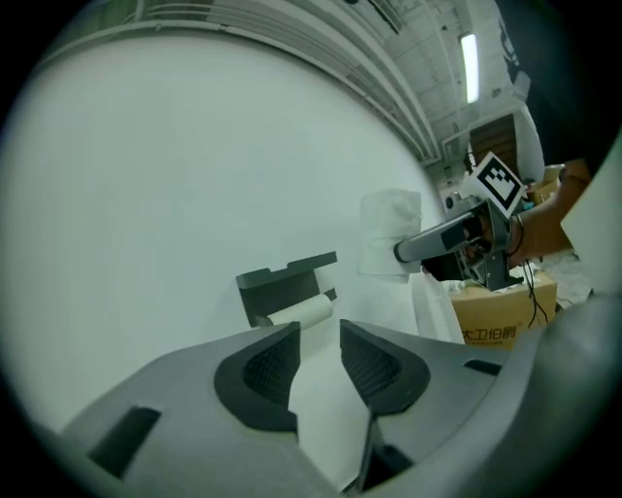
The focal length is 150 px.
Which is at less depth: the spot at pixel 267,291 or the spot at pixel 259,204?
The spot at pixel 267,291

From this vantage point, how far off is the spot at pixel 224,195? A rough figure will do.
27 centimeters

Looking at this photo, is the spot at pixel 284,125 or the spot at pixel 249,168 farther from where the picture was taken?
The spot at pixel 284,125

Depth estimate for the spot at pixel 238,199, please. A rough figure will do.
29 centimeters

Is the spot at pixel 222,160 in excess of 41 centimeters from the lens? (yes/no)
No

